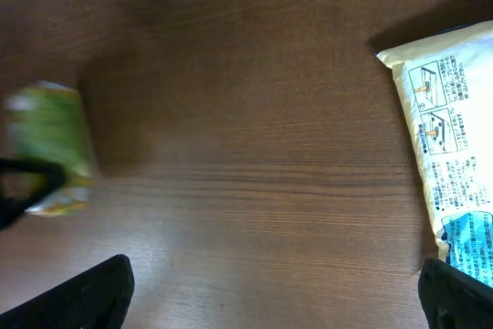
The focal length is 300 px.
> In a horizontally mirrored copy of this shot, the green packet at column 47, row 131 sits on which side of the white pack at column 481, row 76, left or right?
right
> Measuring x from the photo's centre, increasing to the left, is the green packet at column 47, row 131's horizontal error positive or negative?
positive
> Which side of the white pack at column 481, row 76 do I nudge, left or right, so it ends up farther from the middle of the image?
left
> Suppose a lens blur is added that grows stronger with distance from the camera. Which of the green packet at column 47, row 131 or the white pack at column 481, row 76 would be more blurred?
the green packet
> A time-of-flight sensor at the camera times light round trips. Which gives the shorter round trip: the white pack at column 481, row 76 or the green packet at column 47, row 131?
the white pack
